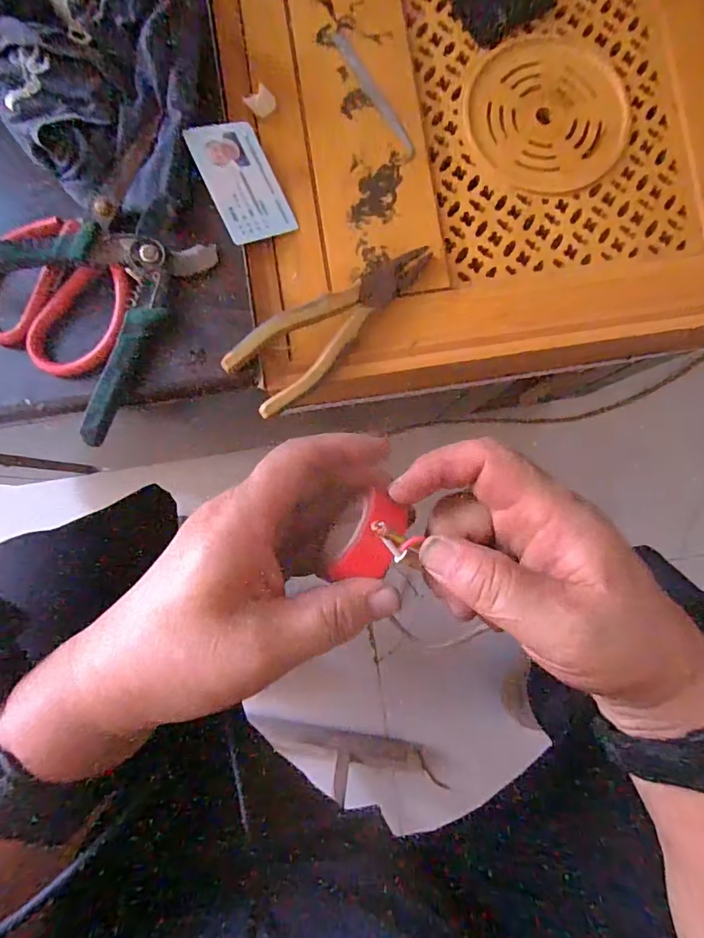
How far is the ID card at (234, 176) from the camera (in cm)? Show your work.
Edges: (214, 124), (269, 239)
Actual size across the line of sight ≈ 9.4 cm
Apparent size = √((269 − 214)² + (239 − 124)²) = 127 px
Focal length ≈ 490 px
Depth = focal length × actual size / apparent size = 490 × 9.4 / 127 = 36.3 cm
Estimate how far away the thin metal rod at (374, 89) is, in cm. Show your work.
Edges: (333, 33), (414, 156)
Actual size across the line of sight ≈ 11.5 cm
Apparent size = √((414 − 333)² + (156 − 33)²) = 147 px
Depth = focal length × actual size / apparent size = 490 × 11.5 / 147 = 38.3 cm
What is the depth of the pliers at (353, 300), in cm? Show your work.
Edges: (223, 369), (430, 252)
Actual size across the line of sight ≈ 17.3 cm
Apparent size = √((430 − 223)² + (369 − 252)²) = 238 px
Depth = focal length × actual size / apparent size = 490 × 17.3 / 238 = 35.6 cm
